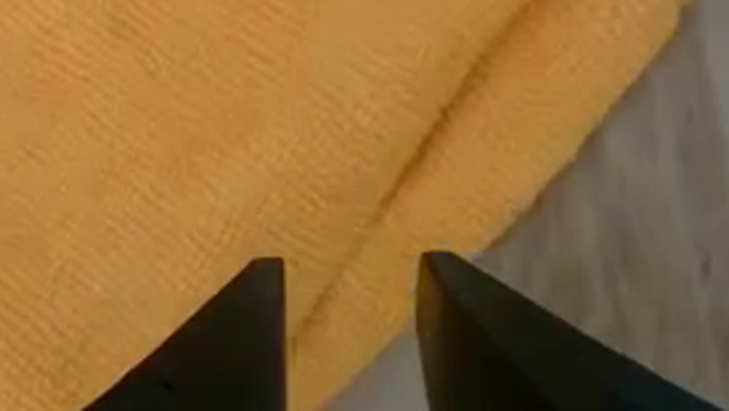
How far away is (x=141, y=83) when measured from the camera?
0.146 meters

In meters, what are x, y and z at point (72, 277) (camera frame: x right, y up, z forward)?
(-0.051, -0.012, 0.145)

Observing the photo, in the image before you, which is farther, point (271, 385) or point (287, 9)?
point (287, 9)

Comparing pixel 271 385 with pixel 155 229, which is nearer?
pixel 271 385

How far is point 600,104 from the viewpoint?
0.144m

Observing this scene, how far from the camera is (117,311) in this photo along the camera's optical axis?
0.473 ft

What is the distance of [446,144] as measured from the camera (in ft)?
0.470

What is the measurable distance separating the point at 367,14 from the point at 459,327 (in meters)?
0.068

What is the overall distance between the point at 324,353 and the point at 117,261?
0.038 m

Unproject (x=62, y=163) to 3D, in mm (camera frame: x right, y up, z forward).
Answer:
(-54, 7, 147)

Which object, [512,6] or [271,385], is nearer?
[271,385]

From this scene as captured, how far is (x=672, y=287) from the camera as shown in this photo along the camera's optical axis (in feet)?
0.478

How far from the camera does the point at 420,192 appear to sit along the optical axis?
144 millimetres

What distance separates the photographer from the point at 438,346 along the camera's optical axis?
0.097m

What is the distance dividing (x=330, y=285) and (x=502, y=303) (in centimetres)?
5.5

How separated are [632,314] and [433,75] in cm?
5.0

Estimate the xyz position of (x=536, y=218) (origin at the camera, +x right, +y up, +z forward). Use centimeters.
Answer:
(2.8, -0.2, 14.9)

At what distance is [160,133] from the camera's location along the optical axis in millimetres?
145

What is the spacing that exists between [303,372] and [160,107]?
0.167ft

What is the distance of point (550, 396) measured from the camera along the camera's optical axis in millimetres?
71
